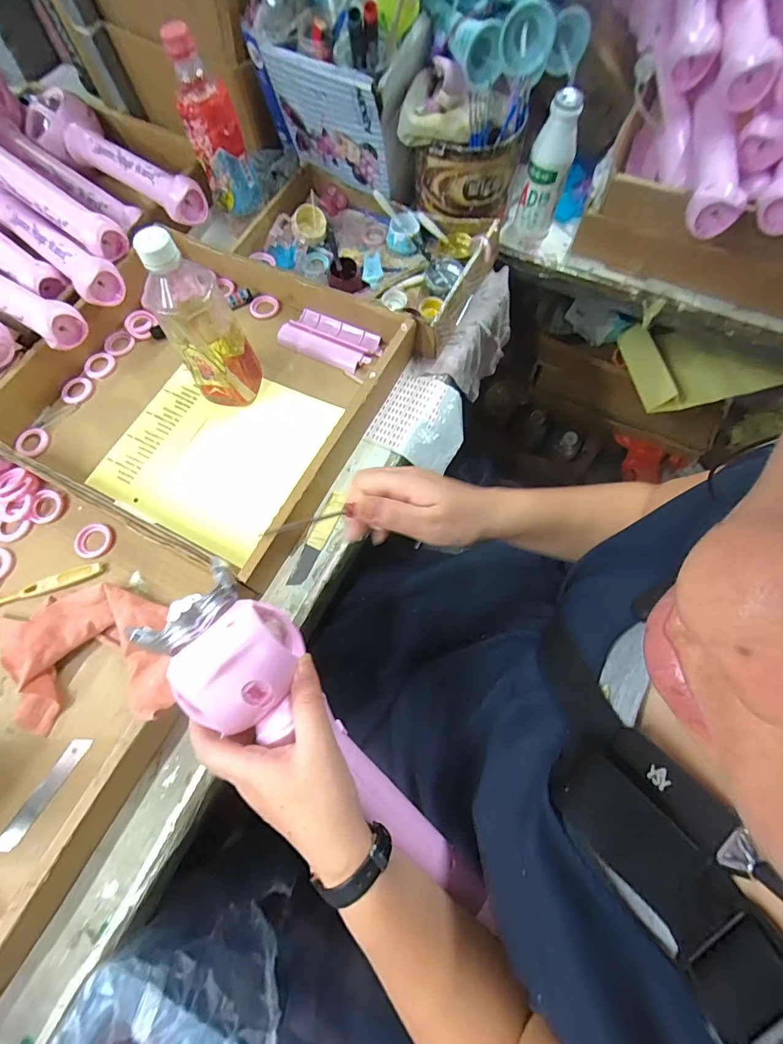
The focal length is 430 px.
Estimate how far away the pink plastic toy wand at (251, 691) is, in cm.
30.9
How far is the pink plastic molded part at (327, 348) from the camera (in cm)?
53.9
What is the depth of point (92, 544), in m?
0.457
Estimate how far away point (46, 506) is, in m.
0.472
